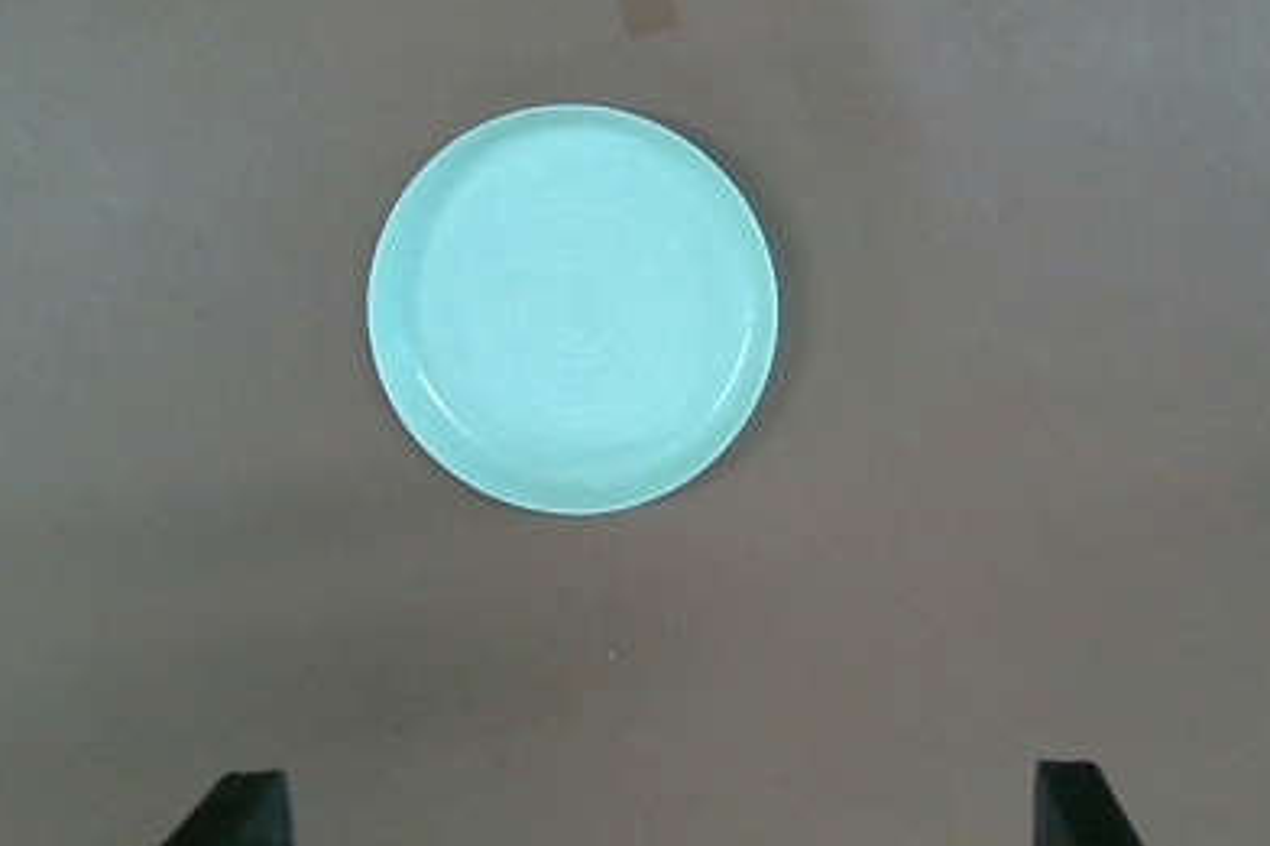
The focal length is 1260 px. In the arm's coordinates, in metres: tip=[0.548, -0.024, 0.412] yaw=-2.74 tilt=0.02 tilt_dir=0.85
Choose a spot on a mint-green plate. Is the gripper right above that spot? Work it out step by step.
Mint-green plate: pixel (568, 299)
Where the gripper would land: (744, 364)
Error right in the picture ≈ -0.079 m
Error up in the picture ≈ 0.030 m
Picture right, in the arm's axes = (cos(yaw), sin(yaw)) = (cos(-2.74), sin(-2.74)) = (-0.920, -0.391)
Picture up, in the arm's axes = (-sin(yaw), cos(yaw)) = (0.391, -0.920)
Move = error right × picture right + error up × picture up = -0.079 × (-0.920, -0.391) + 0.030 × (0.391, -0.920) = (0.084, 0.003) m
New position = tip + move = (0.548, -0.024) + (0.084, 0.003) = (0.632, -0.021) m
Distance to move = √(0.084² + 0.003²) = 0.084 m
Lined up (within 0.02 m)? 0.084 ≥ 0.02, so no
